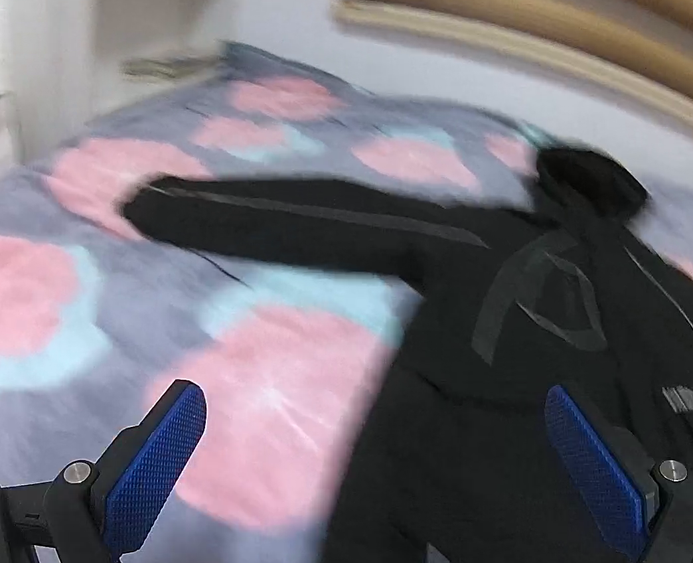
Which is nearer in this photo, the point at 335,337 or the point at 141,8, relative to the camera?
the point at 335,337

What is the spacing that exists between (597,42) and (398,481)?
100.4 centimetres

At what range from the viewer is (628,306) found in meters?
0.43

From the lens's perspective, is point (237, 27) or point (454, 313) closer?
point (454, 313)

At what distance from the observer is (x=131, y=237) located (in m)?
0.45

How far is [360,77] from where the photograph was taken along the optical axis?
0.98 m

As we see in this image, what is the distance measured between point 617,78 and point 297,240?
88.4cm

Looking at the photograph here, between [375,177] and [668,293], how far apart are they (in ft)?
1.61

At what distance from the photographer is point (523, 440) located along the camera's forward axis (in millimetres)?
278

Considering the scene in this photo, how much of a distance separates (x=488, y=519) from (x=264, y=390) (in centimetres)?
19.4

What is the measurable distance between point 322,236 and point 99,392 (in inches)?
11.06

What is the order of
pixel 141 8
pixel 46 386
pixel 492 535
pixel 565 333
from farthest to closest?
1. pixel 141 8
2. pixel 565 333
3. pixel 46 386
4. pixel 492 535

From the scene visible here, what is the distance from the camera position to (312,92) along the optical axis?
944 mm

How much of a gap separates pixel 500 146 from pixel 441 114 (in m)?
0.17

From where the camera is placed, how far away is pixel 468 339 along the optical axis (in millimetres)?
362

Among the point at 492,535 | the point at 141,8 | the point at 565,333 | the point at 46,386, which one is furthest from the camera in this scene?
the point at 141,8

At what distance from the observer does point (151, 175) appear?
542 mm

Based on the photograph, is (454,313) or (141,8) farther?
(141,8)

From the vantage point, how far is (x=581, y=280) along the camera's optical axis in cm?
46.2

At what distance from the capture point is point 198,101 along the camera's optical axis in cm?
82.4

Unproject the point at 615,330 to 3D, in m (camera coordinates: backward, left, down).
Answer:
(-0.391, -0.304, 0.060)

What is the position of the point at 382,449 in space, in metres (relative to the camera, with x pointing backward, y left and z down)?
(-0.271, -0.023, 0.119)

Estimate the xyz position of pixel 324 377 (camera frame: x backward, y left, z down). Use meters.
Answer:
(-0.331, 0.019, 0.079)
